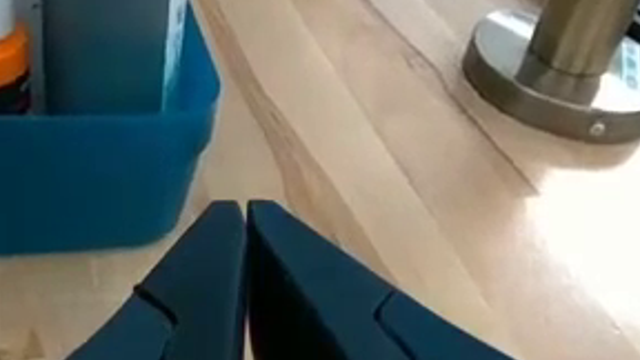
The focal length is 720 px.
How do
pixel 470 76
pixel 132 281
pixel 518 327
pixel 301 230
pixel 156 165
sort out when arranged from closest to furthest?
pixel 301 230, pixel 156 165, pixel 132 281, pixel 518 327, pixel 470 76

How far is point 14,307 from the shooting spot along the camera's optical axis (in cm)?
23.4

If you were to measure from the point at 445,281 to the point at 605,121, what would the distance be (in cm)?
13.9

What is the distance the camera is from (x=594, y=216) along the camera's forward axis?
33.6 cm

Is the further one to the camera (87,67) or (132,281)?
(132,281)

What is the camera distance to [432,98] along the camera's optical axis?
14.99 inches

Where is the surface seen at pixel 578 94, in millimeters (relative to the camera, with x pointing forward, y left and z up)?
(374, -122, 42)

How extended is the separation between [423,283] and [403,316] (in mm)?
214

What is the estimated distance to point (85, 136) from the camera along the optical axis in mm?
212

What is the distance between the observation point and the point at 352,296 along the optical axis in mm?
77

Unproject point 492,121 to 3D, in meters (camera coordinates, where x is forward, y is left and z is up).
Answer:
(0.376, -0.082, 0.030)

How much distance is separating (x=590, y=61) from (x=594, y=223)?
9.2 centimetres

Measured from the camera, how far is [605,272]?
311 mm

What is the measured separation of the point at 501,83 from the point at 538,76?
0.059 ft

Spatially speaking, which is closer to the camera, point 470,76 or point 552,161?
point 552,161

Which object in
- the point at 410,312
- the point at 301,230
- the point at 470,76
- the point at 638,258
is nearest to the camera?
the point at 410,312

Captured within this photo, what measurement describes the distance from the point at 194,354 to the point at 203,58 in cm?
19.4

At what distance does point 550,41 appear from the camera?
0.38 meters

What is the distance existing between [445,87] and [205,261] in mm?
322

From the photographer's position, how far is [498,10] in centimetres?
47.2

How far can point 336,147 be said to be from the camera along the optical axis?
13.17 inches

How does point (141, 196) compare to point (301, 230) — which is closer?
point (301, 230)

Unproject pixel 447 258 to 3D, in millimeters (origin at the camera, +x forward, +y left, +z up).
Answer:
(296, -47, -30)
